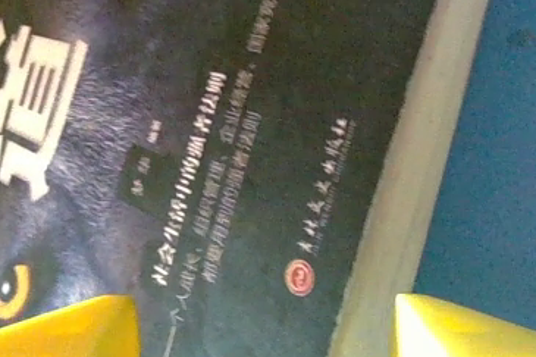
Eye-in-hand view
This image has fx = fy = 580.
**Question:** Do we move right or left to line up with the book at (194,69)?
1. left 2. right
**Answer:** 1

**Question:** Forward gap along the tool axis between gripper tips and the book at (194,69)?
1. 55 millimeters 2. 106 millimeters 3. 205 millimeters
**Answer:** 1

